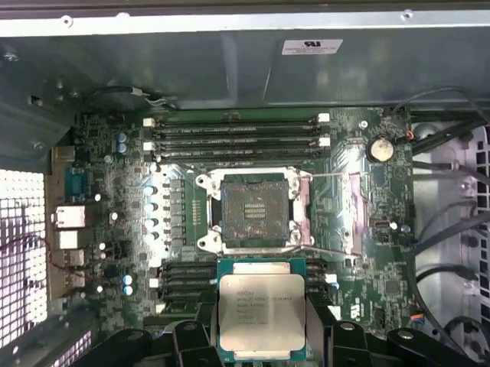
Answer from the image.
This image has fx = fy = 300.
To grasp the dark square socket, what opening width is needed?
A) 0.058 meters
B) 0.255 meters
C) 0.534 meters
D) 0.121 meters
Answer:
A
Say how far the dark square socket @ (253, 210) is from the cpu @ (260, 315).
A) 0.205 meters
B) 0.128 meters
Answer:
B
